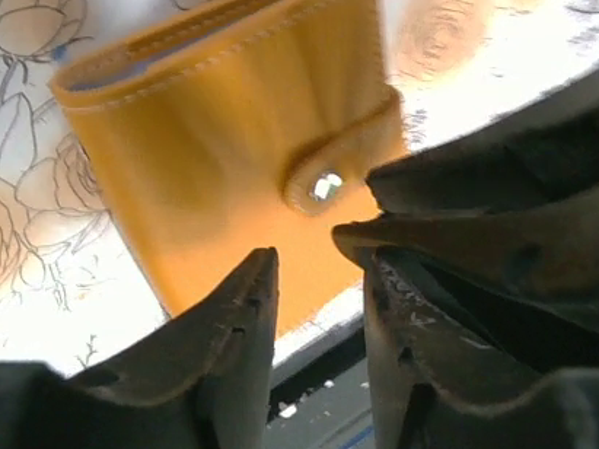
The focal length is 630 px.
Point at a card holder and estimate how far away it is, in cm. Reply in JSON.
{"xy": [231, 111], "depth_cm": 13.9}
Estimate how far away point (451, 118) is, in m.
0.217
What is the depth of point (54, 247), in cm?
15.2
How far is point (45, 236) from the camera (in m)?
0.148
